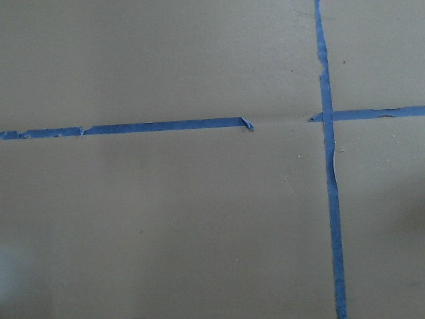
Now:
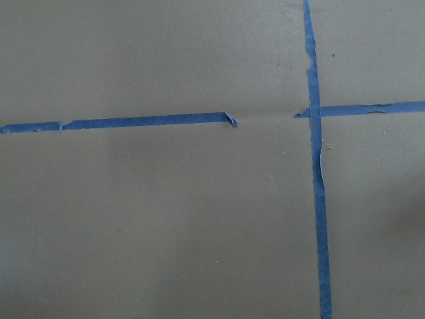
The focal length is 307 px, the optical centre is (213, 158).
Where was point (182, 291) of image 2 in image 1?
[204, 288]
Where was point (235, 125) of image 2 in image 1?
[251, 130]
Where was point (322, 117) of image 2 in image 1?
[334, 121]
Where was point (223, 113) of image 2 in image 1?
[240, 118]
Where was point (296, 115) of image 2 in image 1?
[310, 120]
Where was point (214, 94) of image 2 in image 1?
[231, 100]
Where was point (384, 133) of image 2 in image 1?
[393, 136]
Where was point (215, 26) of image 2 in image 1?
[230, 34]
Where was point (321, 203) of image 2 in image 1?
[335, 203]
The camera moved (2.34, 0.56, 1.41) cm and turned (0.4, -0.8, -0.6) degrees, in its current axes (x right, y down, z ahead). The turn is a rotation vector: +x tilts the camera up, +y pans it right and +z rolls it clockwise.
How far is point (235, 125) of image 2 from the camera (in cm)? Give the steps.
Match in image 1: (251, 130)
Lens distortion: small
Corrected for the turn = (251, 130) rotated by (-0.4, 0.8, 0.6) degrees = (256, 133)
Parallax in x = 256 - 235 = 21 px
Pixels from centre = 256 - 213 = 43 px
Depth = (focal length × move right - pixels from centre × move ahead) / parallax = (307 × 2.34 - 43 × 1.41) / 21 = (718.38 - 60.63) / 21 = 657.75 / 21 = 31.3 cm
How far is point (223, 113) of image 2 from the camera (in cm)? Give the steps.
Match in image 1: (240, 118)
Lens distortion: small
Corrected for the turn = (240, 118) rotated by (-0.4, 0.8, 0.6) degrees = (245, 120)
Parallax in x = 245 - 223 = 22 px
Pixels from centre = 245 - 213 = 32 px
Depth = (focal length × move right - pixels from centre × move ahead) / parallax = (307 × 2.34 - 32 × 1.41) / 22 = (718.38 - 45.12) / 22 = 673.26 / 22 = 30.6 cm
